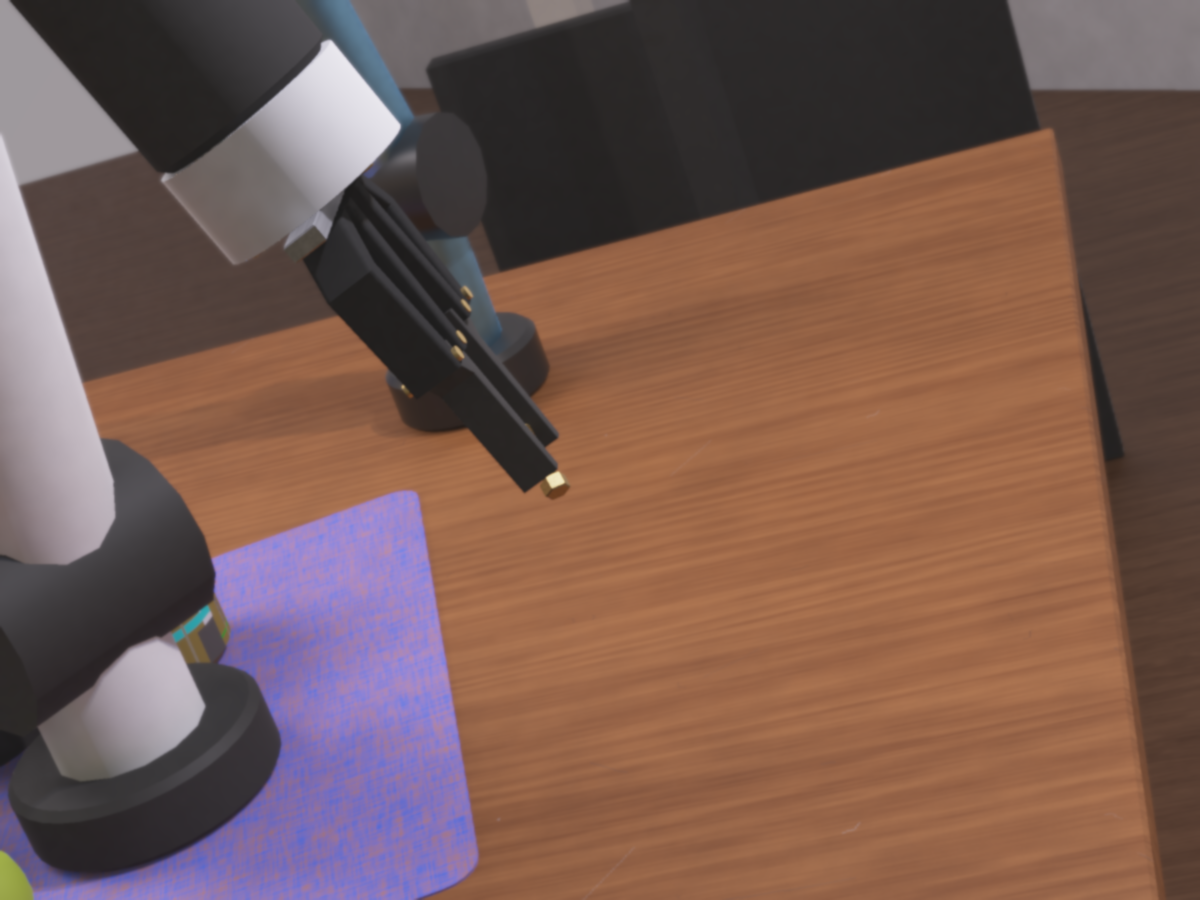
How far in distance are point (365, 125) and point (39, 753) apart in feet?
1.68

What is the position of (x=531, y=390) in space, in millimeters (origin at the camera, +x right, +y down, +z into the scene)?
(-41, -35, 1392)

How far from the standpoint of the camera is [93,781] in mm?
1056

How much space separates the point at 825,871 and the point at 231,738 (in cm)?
30.8

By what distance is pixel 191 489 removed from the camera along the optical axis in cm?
144.1

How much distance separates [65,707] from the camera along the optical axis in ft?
3.42

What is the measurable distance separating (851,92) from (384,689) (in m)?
1.58

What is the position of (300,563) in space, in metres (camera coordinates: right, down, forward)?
(-0.165, 0.062, 1.286)

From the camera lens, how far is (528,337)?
1.39 m

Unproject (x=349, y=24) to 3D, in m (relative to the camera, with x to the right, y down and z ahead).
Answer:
(-0.139, -0.236, 1.295)

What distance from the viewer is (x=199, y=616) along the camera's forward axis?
1.19m

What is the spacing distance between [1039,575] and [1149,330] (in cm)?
206.9

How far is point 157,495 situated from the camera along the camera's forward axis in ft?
3.41

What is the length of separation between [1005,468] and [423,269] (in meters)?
0.47

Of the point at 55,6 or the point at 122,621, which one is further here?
the point at 122,621

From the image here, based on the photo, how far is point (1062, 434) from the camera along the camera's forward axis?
1.13m

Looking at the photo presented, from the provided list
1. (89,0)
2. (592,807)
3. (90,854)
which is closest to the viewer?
(89,0)

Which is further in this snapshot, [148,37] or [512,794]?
[512,794]

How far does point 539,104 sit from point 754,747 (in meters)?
1.74

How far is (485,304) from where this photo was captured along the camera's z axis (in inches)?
54.78

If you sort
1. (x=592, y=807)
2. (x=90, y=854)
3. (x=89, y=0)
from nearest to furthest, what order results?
(x=89, y=0) → (x=592, y=807) → (x=90, y=854)

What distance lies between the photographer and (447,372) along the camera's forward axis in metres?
0.70

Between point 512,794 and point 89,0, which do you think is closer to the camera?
point 89,0
